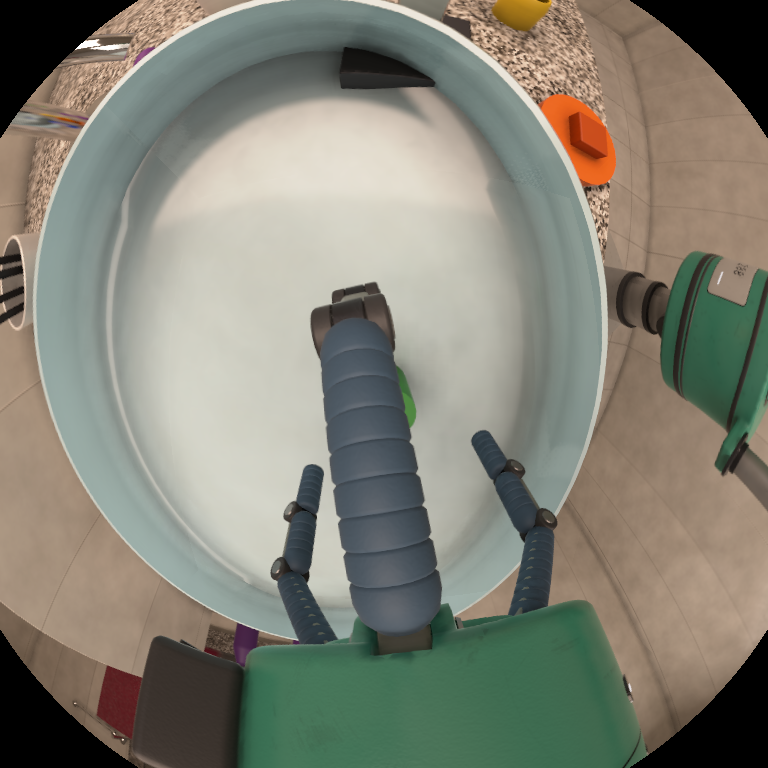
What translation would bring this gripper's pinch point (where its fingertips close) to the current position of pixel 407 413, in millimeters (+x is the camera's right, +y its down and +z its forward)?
(15, 1, 24)

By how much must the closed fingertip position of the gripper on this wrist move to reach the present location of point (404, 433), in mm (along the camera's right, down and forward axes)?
(1, -11, -128)

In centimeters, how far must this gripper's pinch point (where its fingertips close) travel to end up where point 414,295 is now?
9.9

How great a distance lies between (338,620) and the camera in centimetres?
43.9

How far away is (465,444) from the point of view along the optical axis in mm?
282

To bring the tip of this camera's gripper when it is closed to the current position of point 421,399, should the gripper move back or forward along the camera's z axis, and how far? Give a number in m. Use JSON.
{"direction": "forward", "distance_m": 0.078}

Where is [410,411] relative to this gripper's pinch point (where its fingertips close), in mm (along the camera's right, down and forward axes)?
(17, 0, 23)

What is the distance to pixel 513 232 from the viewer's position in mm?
183

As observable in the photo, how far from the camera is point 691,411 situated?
28.90 inches

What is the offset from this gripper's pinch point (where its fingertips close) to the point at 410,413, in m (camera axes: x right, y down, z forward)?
(0.017, 0.002, 0.024)

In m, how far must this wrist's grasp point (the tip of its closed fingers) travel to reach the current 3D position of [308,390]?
0.097

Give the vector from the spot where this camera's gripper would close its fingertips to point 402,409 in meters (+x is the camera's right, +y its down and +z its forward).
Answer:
(0.001, -0.015, -0.123)

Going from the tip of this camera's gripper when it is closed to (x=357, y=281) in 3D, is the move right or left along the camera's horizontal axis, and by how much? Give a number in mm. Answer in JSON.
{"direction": "left", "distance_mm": 23}

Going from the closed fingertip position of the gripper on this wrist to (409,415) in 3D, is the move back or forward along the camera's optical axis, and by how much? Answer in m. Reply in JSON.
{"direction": "forward", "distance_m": 0.025}

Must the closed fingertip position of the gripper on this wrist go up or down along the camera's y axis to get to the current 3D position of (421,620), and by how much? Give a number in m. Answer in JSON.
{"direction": "down", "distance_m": 0.017}

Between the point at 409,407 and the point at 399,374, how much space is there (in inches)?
1.35

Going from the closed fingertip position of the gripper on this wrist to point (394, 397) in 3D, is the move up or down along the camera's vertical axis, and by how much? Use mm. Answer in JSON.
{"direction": "up", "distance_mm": 18}

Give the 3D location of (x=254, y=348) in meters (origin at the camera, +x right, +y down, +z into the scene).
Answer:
(-0.112, -0.031, 0.219)

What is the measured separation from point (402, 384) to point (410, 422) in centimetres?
2.9
